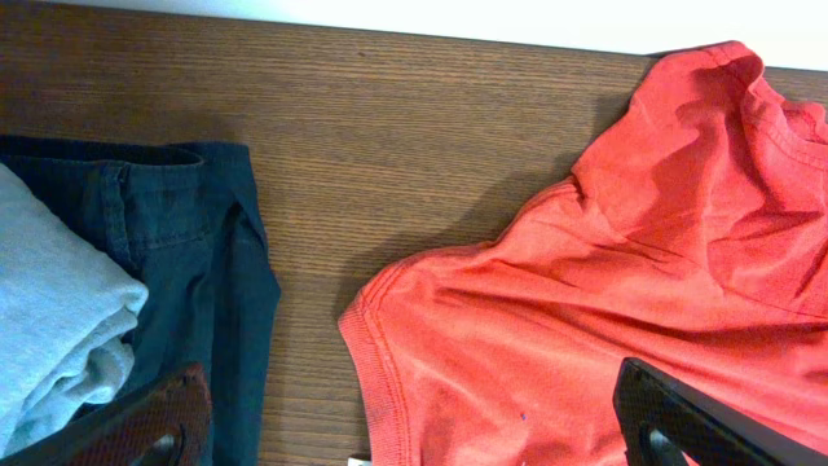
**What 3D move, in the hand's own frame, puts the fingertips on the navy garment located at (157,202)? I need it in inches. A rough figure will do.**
left 5 in, up 0 in, forward 4 in

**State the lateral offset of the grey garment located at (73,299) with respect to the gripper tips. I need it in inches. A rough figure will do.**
left 5 in

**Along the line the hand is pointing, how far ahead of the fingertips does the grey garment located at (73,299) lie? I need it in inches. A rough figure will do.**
2 in

